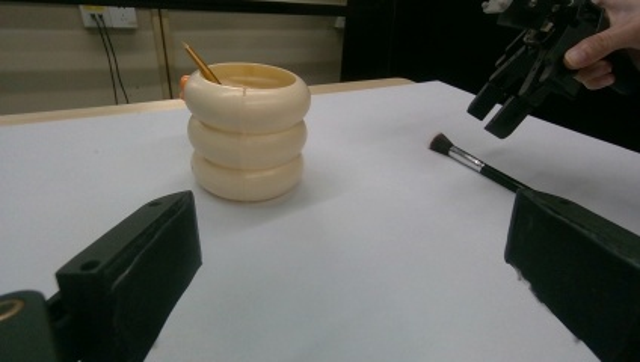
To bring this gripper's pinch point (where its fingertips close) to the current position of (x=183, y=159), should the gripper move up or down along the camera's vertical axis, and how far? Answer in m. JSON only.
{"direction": "up", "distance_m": 0.030}

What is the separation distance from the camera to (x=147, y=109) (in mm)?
484

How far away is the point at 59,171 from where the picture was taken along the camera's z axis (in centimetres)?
29.5

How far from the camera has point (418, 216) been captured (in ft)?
0.97

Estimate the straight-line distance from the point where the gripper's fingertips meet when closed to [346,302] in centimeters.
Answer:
12.0

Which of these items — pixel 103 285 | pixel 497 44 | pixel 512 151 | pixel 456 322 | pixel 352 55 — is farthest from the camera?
pixel 352 55

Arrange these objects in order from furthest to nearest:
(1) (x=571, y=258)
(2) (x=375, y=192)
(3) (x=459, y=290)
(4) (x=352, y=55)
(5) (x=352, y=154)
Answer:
(4) (x=352, y=55)
(5) (x=352, y=154)
(2) (x=375, y=192)
(3) (x=459, y=290)
(1) (x=571, y=258)

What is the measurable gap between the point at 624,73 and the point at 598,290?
333 millimetres

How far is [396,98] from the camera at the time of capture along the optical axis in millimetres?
585

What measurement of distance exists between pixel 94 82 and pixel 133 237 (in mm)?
1524

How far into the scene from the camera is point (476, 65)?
3.850 feet

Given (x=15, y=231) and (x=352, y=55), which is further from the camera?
(x=352, y=55)

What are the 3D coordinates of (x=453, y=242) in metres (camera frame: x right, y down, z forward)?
(0.111, 0.051, 0.271)

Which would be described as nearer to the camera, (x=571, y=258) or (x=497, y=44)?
(x=571, y=258)

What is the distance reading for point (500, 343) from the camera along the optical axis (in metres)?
0.20

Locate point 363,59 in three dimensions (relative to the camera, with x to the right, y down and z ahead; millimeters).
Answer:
(199, -568, 1525)

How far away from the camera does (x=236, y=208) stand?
0.28m

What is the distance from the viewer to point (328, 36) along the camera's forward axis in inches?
72.90

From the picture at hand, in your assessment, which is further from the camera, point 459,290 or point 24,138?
point 24,138

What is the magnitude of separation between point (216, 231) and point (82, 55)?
52.89 inches

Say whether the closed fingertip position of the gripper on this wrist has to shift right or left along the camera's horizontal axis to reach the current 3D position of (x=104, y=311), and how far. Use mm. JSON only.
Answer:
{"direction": "left", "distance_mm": 45}

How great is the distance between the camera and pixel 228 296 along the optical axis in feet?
0.67

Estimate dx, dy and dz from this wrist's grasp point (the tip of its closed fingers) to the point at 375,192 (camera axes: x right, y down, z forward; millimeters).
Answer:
(44, 3, 209)

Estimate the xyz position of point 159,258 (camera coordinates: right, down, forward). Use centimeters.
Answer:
(-3.3, 1.6, 6.6)

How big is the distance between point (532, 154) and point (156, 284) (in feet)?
1.63

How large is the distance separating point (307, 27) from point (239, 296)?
178.1 cm

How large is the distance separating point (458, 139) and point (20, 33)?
1411mm
